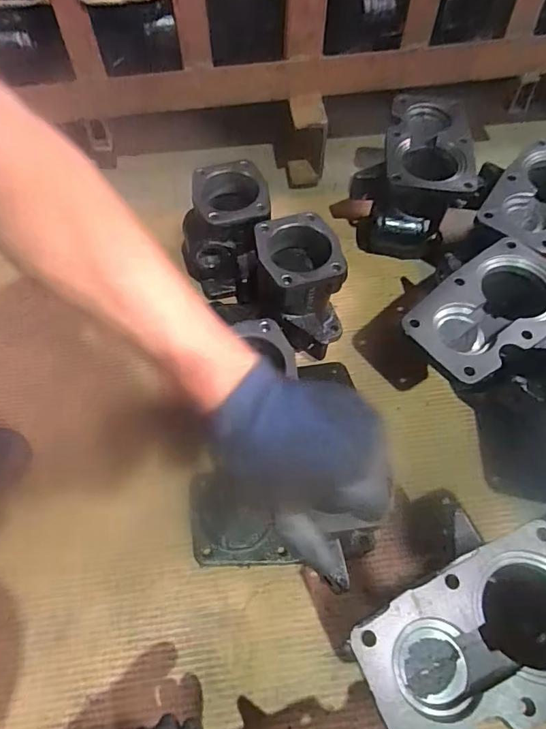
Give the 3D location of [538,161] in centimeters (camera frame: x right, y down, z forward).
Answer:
(32.6, -24.8, 60.0)

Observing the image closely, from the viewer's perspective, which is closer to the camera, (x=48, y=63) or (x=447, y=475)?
(x=447, y=475)

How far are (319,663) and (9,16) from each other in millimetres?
818

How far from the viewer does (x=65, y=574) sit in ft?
1.493

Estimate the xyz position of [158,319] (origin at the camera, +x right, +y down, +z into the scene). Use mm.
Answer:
(-73, -27, 292)

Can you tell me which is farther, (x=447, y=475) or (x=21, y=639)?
(x=447, y=475)

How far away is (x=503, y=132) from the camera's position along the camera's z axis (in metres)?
0.840

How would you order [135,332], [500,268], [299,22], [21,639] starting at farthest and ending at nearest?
[299,22], [500,268], [21,639], [135,332]

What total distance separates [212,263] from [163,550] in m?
0.354

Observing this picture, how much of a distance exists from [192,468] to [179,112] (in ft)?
1.755

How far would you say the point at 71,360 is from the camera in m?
0.601

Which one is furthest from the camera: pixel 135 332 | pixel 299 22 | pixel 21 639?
pixel 299 22

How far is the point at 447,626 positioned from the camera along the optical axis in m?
0.338

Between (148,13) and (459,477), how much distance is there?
0.674 metres

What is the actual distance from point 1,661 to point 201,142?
752mm

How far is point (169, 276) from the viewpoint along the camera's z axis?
0.298 meters

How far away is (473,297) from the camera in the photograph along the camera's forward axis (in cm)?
49.5

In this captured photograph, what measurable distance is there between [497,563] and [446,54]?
65.2 cm

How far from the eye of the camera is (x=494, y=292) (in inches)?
22.47

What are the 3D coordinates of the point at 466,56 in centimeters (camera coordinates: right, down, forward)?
(26.2, -41.7, 66.7)

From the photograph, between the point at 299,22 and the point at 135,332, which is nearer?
the point at 135,332

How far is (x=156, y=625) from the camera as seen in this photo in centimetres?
44.0

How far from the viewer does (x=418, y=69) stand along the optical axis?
673mm
